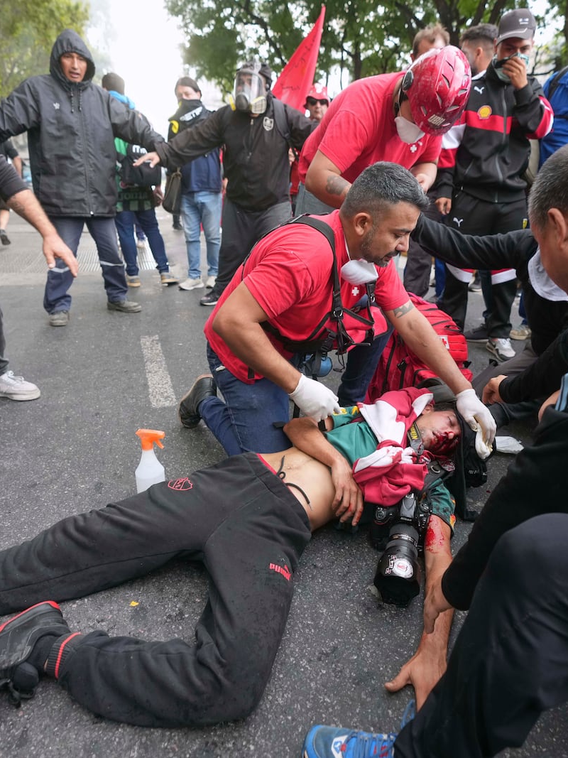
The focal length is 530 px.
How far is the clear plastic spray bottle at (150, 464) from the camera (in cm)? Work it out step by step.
Opposite edges: (144, 428), (145, 490)
Actual size ≈ 25.7 cm
Size in the image = √((145 − 144)² + (490 − 428)²) = 62 px
Depth = focal length × actual size / size in the image = 530 × 25.7 / 62 = 219.7 cm
